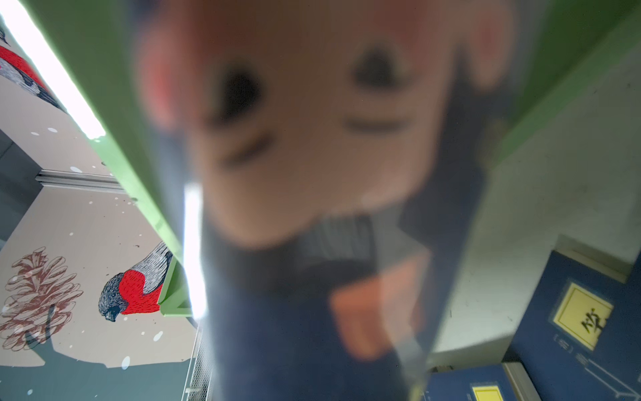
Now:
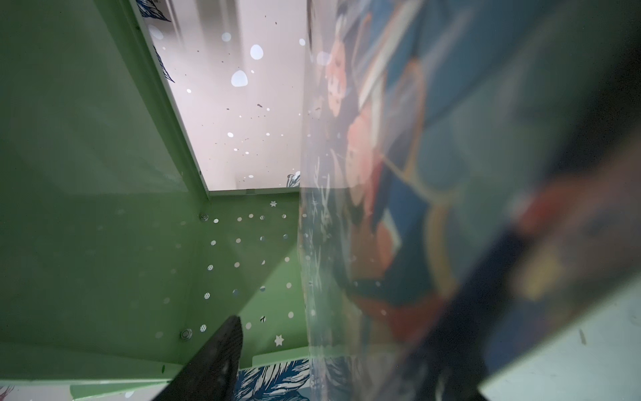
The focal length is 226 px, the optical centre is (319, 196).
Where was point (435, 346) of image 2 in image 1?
moved
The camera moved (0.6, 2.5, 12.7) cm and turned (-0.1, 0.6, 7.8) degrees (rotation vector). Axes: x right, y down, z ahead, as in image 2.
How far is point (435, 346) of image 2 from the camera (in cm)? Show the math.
In image 1: it moved, so can't triangulate
Depth by eye ≈ 7.5 cm
